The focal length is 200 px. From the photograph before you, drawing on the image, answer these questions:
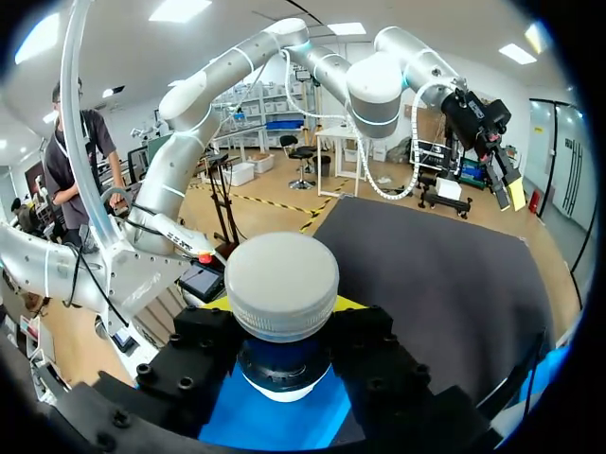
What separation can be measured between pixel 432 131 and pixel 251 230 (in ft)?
10.662

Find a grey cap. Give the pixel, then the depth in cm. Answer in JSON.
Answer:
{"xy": [282, 282], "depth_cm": 6.9}

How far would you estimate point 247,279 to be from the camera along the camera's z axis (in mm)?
69

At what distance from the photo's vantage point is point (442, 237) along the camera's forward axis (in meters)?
0.377

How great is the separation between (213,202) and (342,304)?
2.364 meters

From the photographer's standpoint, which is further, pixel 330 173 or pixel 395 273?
pixel 330 173

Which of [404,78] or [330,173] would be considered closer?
[404,78]

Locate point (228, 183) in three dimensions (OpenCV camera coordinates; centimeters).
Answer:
(-88.2, -53.8, 266.9)

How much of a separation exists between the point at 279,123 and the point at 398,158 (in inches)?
96.43

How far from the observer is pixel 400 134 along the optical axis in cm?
316.8

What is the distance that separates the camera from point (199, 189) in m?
2.657

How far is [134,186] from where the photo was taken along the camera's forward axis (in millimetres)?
933

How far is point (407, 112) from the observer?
286.3 centimetres

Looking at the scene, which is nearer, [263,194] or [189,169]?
[189,169]

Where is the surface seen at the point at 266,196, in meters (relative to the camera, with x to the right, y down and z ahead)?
(-0.290, -0.289, 2.271)

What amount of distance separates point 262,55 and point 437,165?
3.095 metres

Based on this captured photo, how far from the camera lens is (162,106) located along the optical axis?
34.4 cm

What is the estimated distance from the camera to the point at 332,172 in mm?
2839
